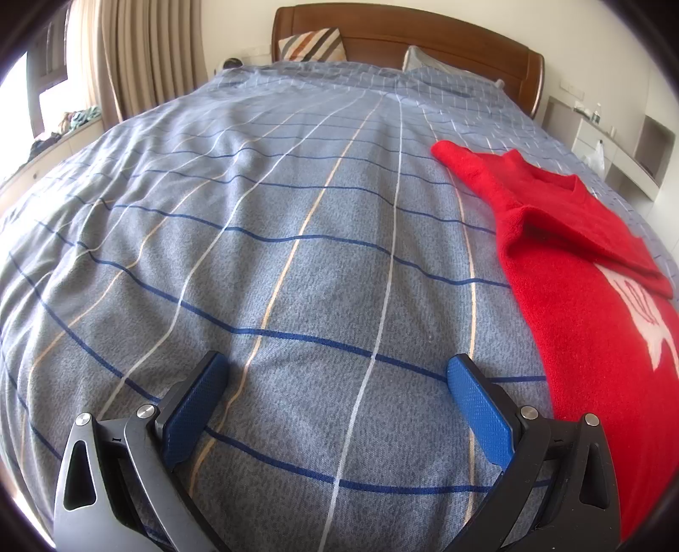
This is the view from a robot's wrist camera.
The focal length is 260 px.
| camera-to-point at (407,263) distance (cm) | 12 |
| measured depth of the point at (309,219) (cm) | 14 |
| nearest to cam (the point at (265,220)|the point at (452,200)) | point at (265,220) |
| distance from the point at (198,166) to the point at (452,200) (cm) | 21 |
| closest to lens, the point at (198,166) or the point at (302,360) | point at (302,360) |
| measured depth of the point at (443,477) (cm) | 6 |
